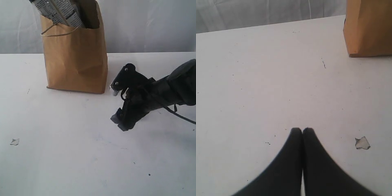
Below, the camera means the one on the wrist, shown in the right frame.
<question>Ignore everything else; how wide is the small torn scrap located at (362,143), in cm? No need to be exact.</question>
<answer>2 cm</answer>
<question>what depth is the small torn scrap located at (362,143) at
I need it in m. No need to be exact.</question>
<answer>0.30 m</answer>
